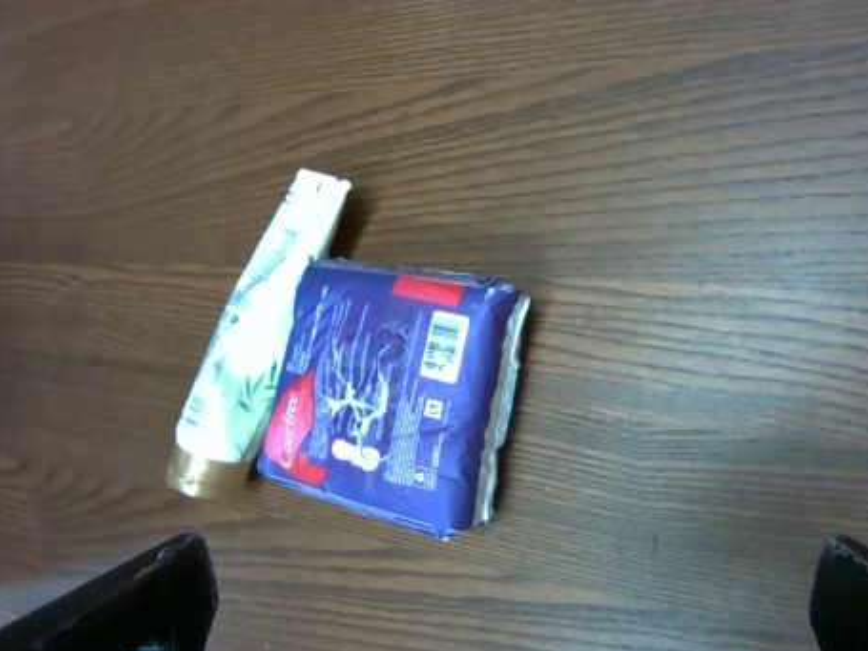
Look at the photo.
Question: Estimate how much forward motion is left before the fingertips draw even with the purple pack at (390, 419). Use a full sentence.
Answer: The axial distance from the jaws to the purple pack at (390, 419) is 19.0 centimeters.

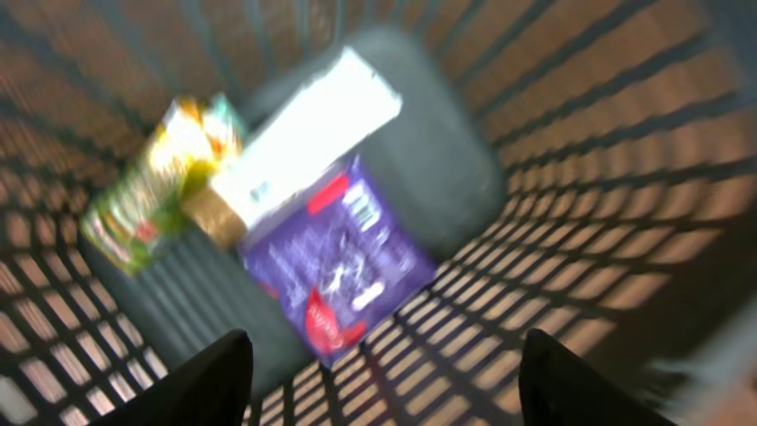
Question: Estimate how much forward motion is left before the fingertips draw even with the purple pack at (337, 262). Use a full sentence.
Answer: The axial distance from the jaws to the purple pack at (337, 262) is 20.2 centimeters.

